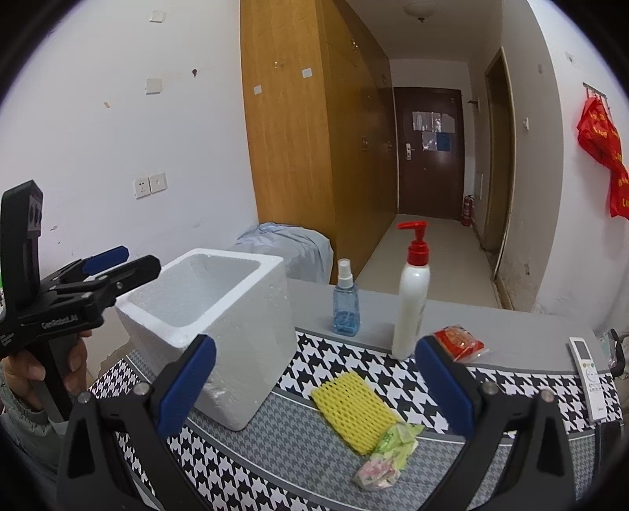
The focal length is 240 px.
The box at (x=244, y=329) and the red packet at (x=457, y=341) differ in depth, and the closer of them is the box.
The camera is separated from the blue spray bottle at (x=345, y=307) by 36.4 cm.
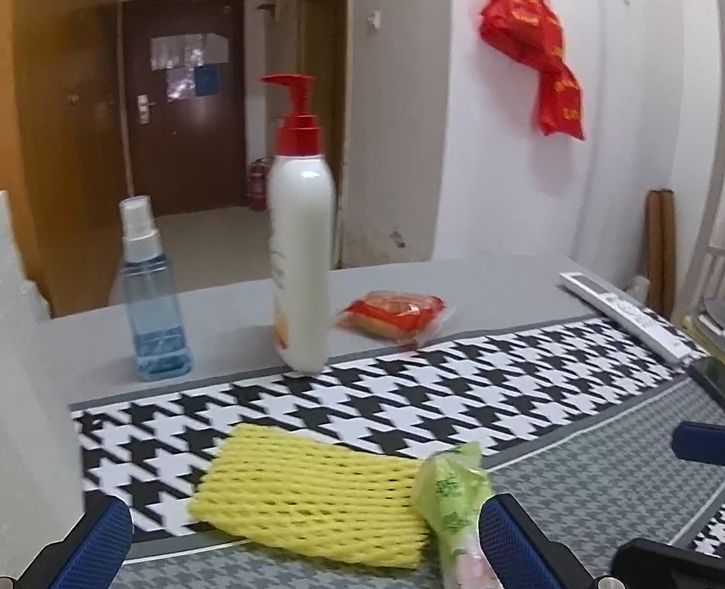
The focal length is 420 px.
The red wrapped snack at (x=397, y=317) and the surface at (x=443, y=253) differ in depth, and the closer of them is the red wrapped snack at (x=397, y=317).
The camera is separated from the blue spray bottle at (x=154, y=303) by 25.2 cm.
